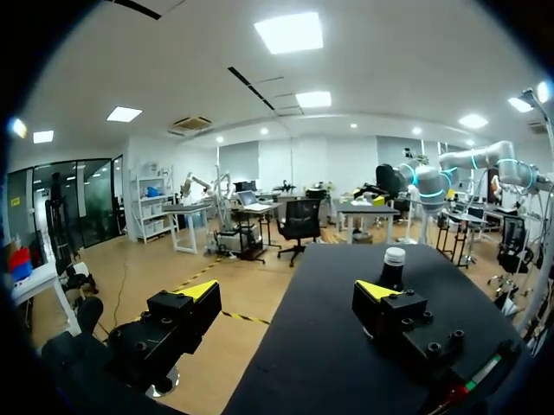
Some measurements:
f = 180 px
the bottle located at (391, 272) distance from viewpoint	11 in
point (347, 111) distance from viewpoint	130 in
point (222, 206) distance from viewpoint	115 in
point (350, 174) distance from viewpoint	182 in
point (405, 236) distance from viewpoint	125 in
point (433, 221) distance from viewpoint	149 in
